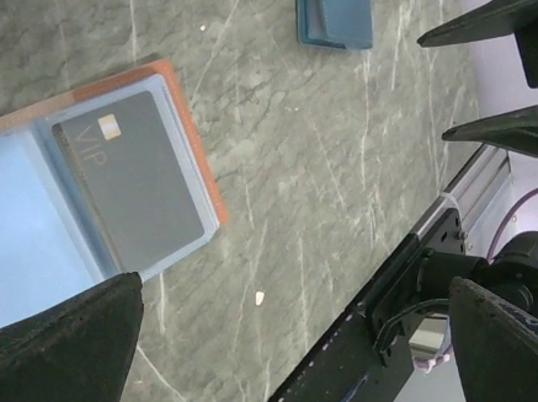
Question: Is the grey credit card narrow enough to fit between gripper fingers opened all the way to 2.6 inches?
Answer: Yep

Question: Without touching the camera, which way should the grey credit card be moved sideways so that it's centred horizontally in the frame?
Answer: Right

